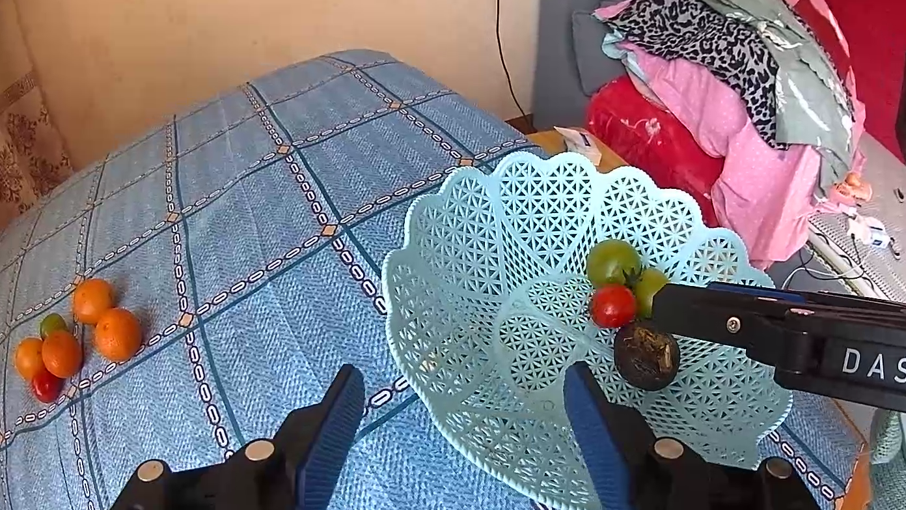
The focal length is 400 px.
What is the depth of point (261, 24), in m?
0.87
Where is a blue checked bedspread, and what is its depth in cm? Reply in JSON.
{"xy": [245, 226], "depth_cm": 28.9}
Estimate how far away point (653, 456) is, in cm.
7.1
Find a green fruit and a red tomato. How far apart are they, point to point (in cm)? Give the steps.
Green fruit: at (614, 262), depth ~ 22.6 cm
Red tomato: at (614, 299), depth ~ 21.1 cm
Difference in the image plane ~ 2.2 cm
Depth difference = 22.6 - 21.1 = 1.5 cm
Distance = sqrt(difference in the image plane**2 + depth difference**2) = sqrt(2.2**2 + 1.5**2) = 2.7 cm
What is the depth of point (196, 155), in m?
0.36
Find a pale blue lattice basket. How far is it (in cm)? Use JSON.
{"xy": [487, 291], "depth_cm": 23.2}
